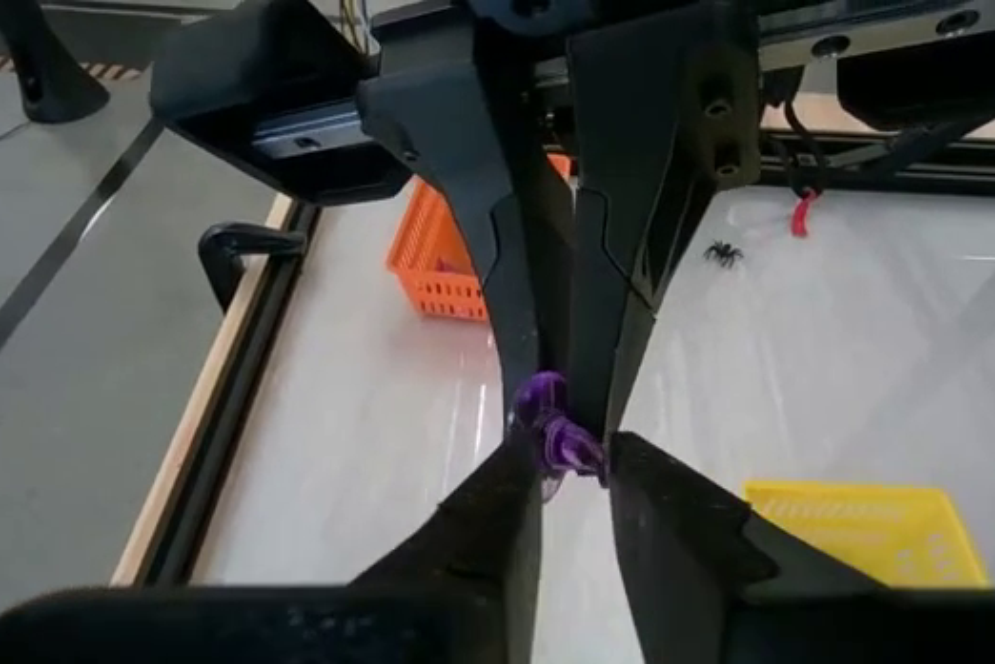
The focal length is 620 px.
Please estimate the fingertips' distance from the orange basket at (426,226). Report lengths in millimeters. 394
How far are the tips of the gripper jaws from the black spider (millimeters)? 443
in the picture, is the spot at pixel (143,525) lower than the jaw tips yes
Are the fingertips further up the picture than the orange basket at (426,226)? no
